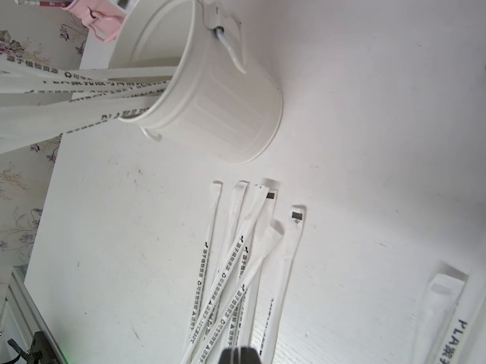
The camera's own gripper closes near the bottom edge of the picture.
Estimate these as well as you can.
Teleop check — nudging the hand 0.7 meters forward, would it still be short of the pink cup?
No
Teleop check — nudging the hand 0.21 meters forward, would it still be short of the small white bucket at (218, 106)?
No
Where does the pink cup lie vertically with respect to the gripper's line of approach, according to the wrist camera (meters)? Tell me briefly.
Move 0.133 meters up.
Tell me the sideways distance I'd have to cover to line up with the pink cup. Use meters. Tell me briefly.
0.148 meters to the left, more or less.
Tell me the sideways offset of the small white bucket relative to the end effector. Use meters. Tell me briefly.
Estimate: 0.012 meters to the left.
